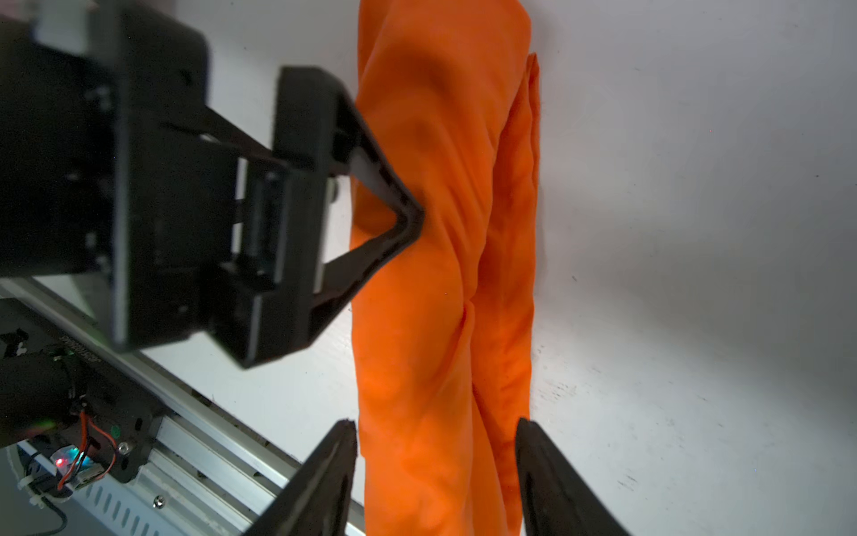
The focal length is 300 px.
[request] What planar move lines the claw up with the orange shorts at column 431, row 324, no forward motion? Round it. Reply in plain English.
[reply] Slide 0 cm to the right and 1 cm up.
[request] How far forward along the approach axis does the orange shorts at column 431, row 324 sit relative to the gripper's fingertips? Round it. Reply in plain English.
[reply] 4 cm from the fingertips.
